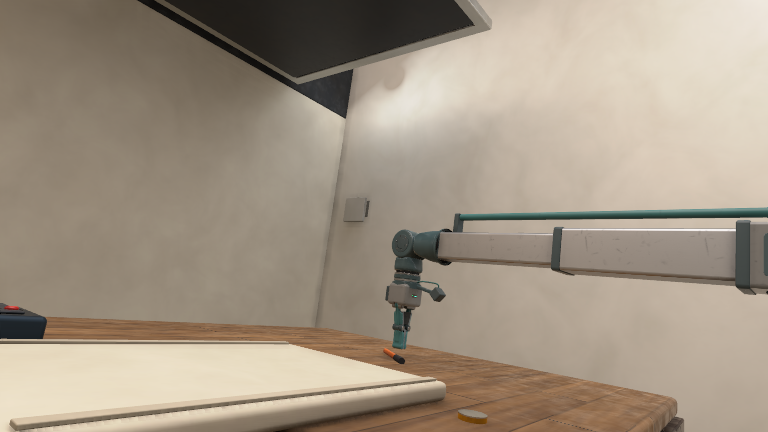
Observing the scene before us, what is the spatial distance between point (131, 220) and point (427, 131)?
1779 mm

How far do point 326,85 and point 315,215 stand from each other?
95.1 centimetres

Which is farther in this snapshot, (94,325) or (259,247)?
(259,247)

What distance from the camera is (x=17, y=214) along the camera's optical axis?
6.160 ft

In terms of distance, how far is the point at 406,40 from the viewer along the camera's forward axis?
91.32 inches

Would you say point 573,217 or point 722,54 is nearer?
point 573,217

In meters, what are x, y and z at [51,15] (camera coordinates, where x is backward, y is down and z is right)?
(-1.978, -0.875, -1.450)

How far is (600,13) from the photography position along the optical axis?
2.412m

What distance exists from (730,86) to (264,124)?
95.70 inches

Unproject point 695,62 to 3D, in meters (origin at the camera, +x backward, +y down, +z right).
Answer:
(-2.084, -0.705, 1.431)

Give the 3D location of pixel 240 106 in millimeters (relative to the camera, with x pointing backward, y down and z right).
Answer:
(-2723, -657, -862)

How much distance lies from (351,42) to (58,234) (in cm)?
165.8

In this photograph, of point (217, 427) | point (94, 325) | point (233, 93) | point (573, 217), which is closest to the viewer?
point (217, 427)

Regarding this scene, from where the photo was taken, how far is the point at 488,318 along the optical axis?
7.937 feet

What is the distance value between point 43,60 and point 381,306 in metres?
2.116

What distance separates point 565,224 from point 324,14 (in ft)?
5.167

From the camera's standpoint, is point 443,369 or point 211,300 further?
point 211,300

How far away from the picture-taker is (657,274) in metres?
0.697

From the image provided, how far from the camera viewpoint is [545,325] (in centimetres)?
223.3

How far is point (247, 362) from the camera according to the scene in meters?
0.605

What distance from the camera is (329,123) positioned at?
331.3cm

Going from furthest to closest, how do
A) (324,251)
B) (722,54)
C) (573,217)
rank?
(324,251) > (722,54) > (573,217)

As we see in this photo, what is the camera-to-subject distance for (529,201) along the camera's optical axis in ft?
7.949
